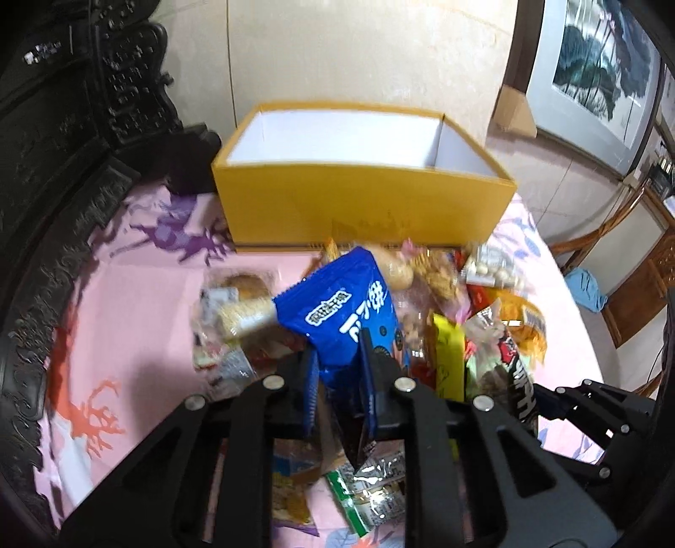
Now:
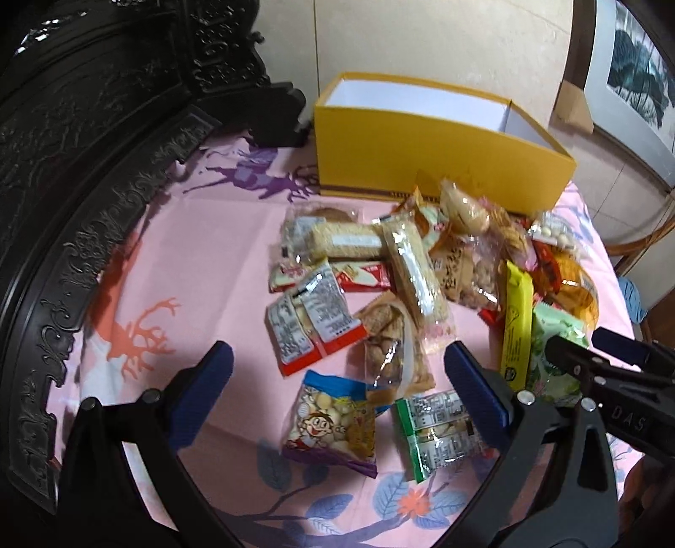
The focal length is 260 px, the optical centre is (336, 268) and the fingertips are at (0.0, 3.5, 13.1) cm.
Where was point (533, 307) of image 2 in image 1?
[466, 361]
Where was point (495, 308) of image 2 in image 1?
[425, 364]
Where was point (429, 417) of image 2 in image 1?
[360, 484]
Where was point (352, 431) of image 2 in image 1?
[289, 501]
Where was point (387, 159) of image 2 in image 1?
[297, 213]
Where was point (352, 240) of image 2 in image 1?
[261, 320]
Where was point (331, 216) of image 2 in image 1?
[243, 285]
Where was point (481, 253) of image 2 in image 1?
[406, 308]
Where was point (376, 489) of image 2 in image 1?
[326, 542]
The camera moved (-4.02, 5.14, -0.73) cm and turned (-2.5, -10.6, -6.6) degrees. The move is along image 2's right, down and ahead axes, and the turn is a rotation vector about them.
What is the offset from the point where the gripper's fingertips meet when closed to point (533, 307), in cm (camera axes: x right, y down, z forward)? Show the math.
In image 1: (466, 361)
Lens distortion: too large to triangulate
Depth by eye ≈ 18.4 cm
Right of the camera ≈ 17.8 cm
Down from the camera ≈ 3.5 cm
Offset = (right, down, depth) − fingertips = (17.8, 3.5, 18.4) − (0.0, 3.5, 13.1) = (17.8, 0.0, 5.3) cm
Is that point where the fingertips would close? no
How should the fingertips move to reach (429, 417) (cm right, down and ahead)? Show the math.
In image 1: (360, 484)
Lens distortion: too large to triangulate
Depth by eye ≈ 15.6 cm
Right of the camera ≈ 6.7 cm
Down from the camera ≈ 10.7 cm
Offset = (right, down, depth) − fingertips = (6.7, 10.7, 15.6) − (0.0, 3.5, 13.1) = (6.7, 7.2, 2.5) cm
Is that point where the fingertips would close? no
